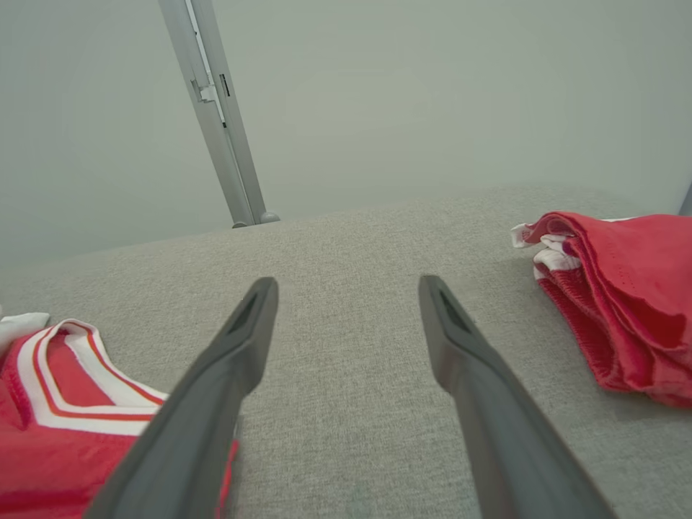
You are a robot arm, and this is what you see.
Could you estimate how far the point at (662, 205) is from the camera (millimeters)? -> Close to 798 millimeters.
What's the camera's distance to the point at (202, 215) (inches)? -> Its depth is about 27.4 inches.
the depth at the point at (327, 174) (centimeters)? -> I'd estimate 69.1 centimeters.
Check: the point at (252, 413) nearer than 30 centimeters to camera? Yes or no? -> yes
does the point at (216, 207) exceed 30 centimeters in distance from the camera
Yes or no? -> yes
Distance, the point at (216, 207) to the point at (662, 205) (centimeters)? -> Around 97.1 centimeters, point to point.
